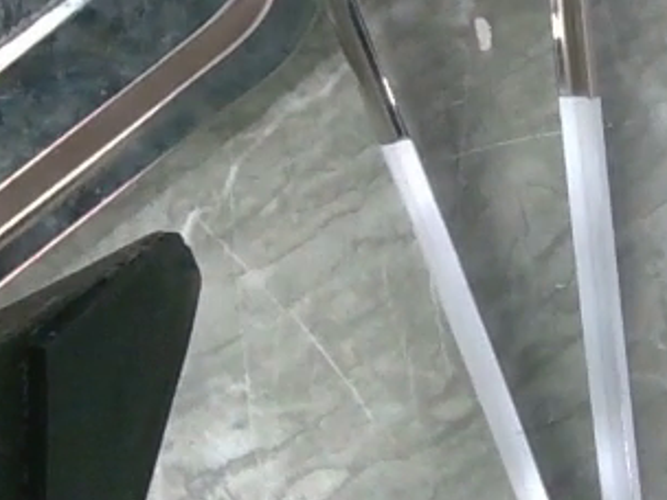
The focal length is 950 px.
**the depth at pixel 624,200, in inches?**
About 9.3 inches.

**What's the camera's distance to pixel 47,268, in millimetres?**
Around 247 millimetres.

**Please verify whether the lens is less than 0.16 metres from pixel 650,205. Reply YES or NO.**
NO.

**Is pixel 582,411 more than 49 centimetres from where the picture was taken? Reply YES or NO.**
NO.

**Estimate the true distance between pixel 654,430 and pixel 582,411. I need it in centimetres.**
Around 2.0 centimetres, point to point.

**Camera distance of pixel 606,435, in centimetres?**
Maybe 24.7 centimetres.

